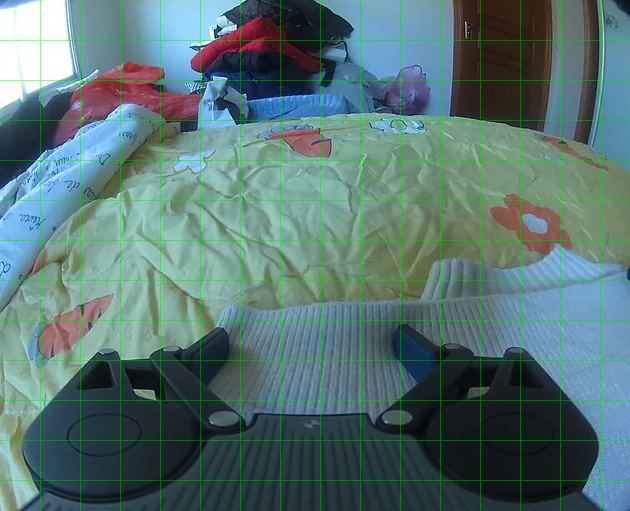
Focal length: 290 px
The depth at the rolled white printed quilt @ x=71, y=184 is 10.5in.
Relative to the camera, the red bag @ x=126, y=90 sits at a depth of 22.3in.
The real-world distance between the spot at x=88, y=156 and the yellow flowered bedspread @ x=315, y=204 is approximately 13.6in.
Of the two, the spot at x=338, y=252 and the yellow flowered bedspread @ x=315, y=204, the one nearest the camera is the spot at x=338, y=252.
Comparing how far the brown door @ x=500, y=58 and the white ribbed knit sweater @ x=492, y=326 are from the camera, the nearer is the white ribbed knit sweater.
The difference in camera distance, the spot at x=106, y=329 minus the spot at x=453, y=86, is -61.7in.
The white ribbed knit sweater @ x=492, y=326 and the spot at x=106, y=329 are 9.7in apart.
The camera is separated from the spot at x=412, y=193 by 10.9in.
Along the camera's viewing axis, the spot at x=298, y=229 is 9.5in out.
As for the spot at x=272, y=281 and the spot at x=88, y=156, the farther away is the spot at x=88, y=156.
